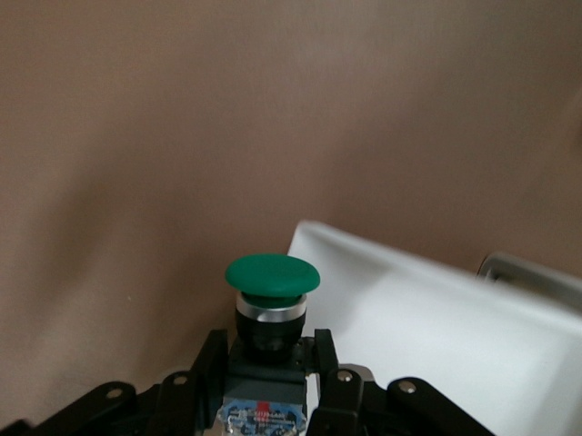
The button located at (273, 277) or point (346, 286), which one's closer?
the button located at (273, 277)
How far does the camera sit from point (316, 219)? A rough figure will do.
about 28 centimetres
How far is point (350, 65) to the button located at (273, 277)? A rough figure will do.
about 19 centimetres
How far away from the viewer does point (350, 65) sit? A rough figure will do.
about 26 centimetres
What depth does the camera see point (268, 217) at? A rough figure will do.
about 28 centimetres
Distance of point (53, 143) from camera < 38 centimetres? Write 1 for yes and 0 for no.
1
